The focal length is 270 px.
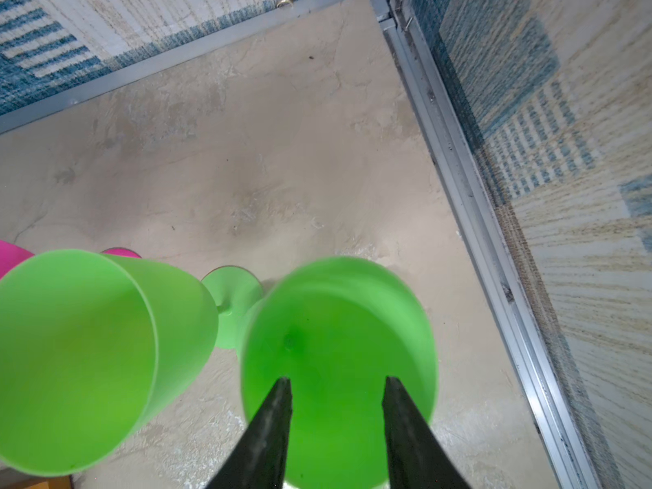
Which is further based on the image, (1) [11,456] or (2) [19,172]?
(2) [19,172]

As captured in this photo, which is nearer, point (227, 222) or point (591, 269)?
point (591, 269)

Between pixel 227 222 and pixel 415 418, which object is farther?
pixel 227 222

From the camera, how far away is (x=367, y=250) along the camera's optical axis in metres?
0.277

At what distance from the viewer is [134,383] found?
165mm

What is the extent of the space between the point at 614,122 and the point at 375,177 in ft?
0.576

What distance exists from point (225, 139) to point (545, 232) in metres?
0.330

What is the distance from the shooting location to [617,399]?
22.7cm

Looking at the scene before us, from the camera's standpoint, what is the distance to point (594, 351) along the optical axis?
0.771ft

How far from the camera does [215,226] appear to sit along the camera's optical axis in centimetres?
29.1

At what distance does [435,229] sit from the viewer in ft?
0.896

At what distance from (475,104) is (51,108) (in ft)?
1.557

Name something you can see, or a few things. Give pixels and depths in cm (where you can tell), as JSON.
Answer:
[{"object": "wall rail", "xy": [479, 212], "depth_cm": 31.8}, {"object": "green glass", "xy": [339, 322]}]

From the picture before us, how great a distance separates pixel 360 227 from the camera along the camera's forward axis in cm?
27.9

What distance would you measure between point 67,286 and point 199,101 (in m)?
0.234

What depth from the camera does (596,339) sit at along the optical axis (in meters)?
0.230

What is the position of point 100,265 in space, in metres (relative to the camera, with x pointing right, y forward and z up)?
(-0.105, 0.134, -0.009)

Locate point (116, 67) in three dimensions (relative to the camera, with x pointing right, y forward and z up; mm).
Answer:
(-246, 335, 197)
